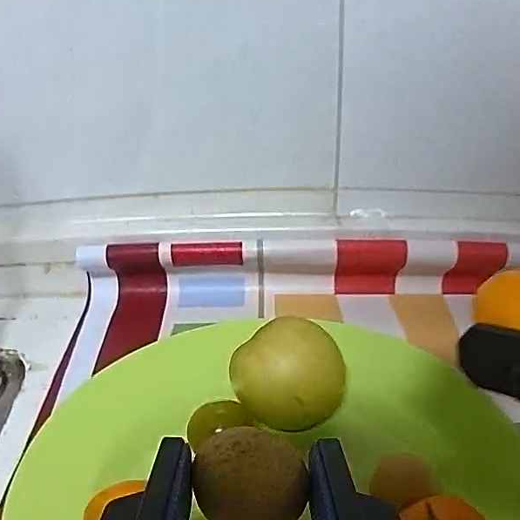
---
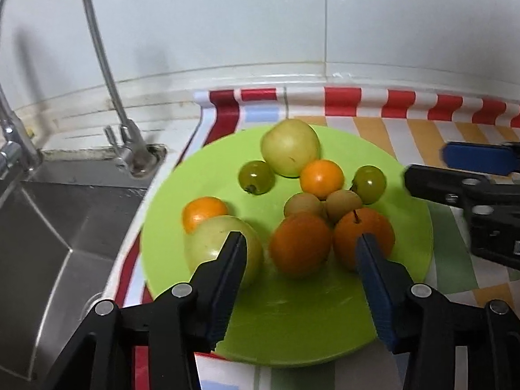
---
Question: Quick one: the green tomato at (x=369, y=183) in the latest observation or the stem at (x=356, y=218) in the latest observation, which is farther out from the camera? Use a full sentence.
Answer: Of the two, the stem at (x=356, y=218) in the latest observation and the green tomato at (x=369, y=183) in the latest observation, the farther is the green tomato.

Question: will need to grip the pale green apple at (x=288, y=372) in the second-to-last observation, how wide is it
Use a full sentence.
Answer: The real-world width of the pale green apple at (x=288, y=372) in the second-to-last observation is close to 0.049 m.

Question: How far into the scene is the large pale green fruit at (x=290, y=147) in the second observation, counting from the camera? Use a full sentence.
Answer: Measured from the camera, the large pale green fruit at (x=290, y=147) in the second observation is 0.221 m away.

